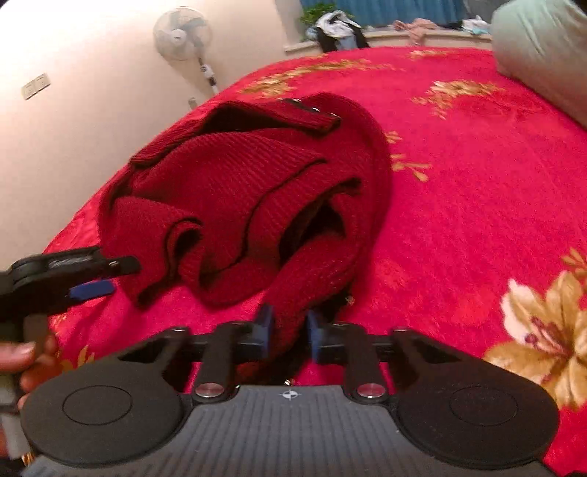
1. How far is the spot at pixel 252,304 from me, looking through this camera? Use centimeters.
22.2
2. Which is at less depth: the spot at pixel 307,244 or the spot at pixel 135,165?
spot at pixel 307,244
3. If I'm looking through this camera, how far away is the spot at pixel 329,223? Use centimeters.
21.6
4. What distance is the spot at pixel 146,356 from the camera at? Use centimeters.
7.3
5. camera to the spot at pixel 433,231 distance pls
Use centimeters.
22.0
